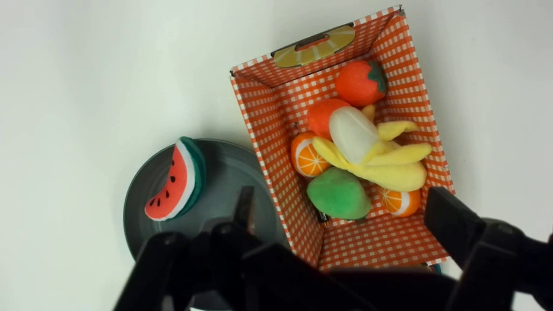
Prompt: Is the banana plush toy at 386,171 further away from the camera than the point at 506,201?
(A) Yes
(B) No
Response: (B) No

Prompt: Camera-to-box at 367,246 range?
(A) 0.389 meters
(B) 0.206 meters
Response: (A) 0.389 meters

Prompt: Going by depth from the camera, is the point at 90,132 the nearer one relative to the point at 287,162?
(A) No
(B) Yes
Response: (A) No

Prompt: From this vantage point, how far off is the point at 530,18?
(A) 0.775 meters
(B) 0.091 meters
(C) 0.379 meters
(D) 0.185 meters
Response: (C) 0.379 meters

